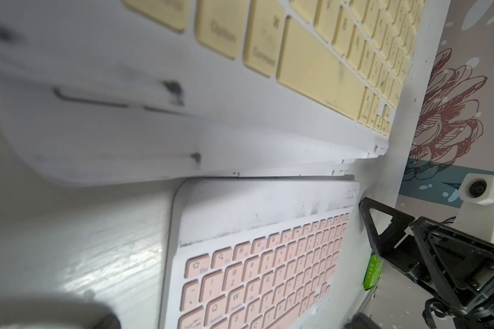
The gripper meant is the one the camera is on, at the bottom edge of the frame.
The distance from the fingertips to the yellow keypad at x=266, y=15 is 104 millimetres.
